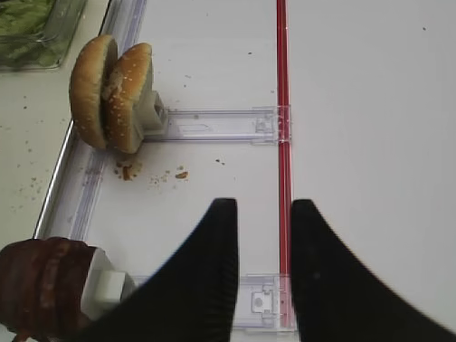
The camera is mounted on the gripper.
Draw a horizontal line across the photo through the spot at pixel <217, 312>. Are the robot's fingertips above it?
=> Yes
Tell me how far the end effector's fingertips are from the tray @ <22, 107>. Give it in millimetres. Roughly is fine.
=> Approximately 366 millimeters
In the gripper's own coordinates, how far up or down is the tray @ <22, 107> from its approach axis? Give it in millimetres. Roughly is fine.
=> 80 millimeters down
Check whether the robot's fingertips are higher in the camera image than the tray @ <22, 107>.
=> No
